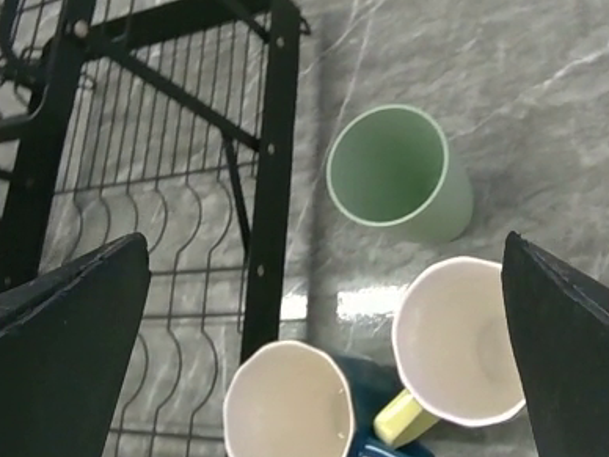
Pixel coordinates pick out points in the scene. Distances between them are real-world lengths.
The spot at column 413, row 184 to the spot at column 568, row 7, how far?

Around 182 mm.

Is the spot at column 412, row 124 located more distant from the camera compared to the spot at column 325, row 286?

No

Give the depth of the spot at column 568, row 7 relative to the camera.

I'd say 441 mm.

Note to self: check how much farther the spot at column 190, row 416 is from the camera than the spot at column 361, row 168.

119 mm more distance.

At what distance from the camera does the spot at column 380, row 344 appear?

It's roughly 455 mm from the lens.

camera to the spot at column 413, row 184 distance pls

That's 438 mm.

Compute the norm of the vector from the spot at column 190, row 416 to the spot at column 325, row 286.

~156 mm

